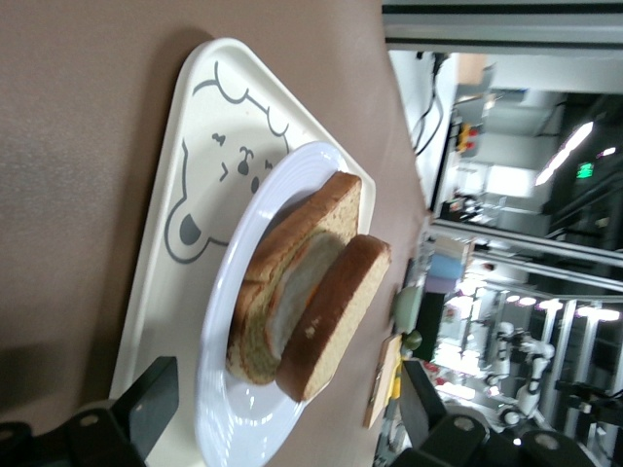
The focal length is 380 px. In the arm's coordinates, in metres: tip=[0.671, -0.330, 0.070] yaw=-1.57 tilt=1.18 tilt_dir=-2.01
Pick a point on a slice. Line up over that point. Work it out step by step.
Slice: at (327, 325)
Going straight down, the gripper lands at: (218, 354)
Error right in the image ≈ 0.037 m
Error up in the image ≈ 0.002 m
Image right, in the arm's axes = (cos(yaw), sin(yaw)) = (cos(-1.57), sin(-1.57)) = (0.001, -1.000)
Image up, in the arm's axes = (-sin(yaw), cos(yaw)) = (1.000, 0.001)
Move = error right × image right + error up × image up = 0.037 × (0.001, -1.000) + 0.002 × (1.000, 0.001) = (0.002, -0.037) m
Target = tip + move = (0.671, -0.330) + (0.002, -0.037) = (0.673, -0.367) m
Distance to move = √(0.002² + (-0.037)²) = 0.037 m
Lined up before moving (within 0.02 m)? 0.037 ≥ 0.02, so no
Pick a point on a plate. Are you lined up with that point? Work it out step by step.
Plate: at (243, 422)
Going straight down, the gripper lands at: (218, 354)
Error right in the image ≈ 0.026 m
Error up in the image ≈ -0.092 m
Image right, in the arm's axes = (cos(yaw), sin(yaw)) = (cos(-1.57), sin(-1.57)) = (0.001, -1.000)
Image up, in the arm's axes = (-sin(yaw), cos(yaw)) = (1.000, 0.001)
Move = error right × image right + error up × image up = 0.026 × (0.001, -1.000) + (-0.092) × (1.000, 0.001) = (-0.092, -0.026) m
Target = tip + move = (0.671, -0.330) + (-0.092, -0.026) = (0.579, -0.356) m
Distance to move = √((-0.092)² + (-0.026)²) = 0.096 m
Lined up (within 0.02 m)? 0.096 ≥ 0.02, so no
